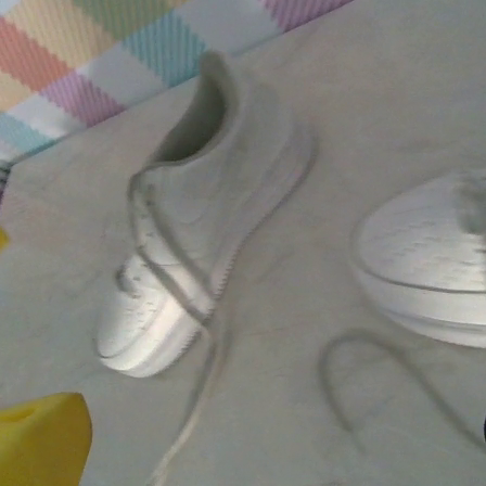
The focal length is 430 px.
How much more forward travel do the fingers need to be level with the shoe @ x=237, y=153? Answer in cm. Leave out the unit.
25.6

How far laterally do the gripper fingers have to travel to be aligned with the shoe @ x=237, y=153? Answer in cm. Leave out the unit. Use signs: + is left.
3.6

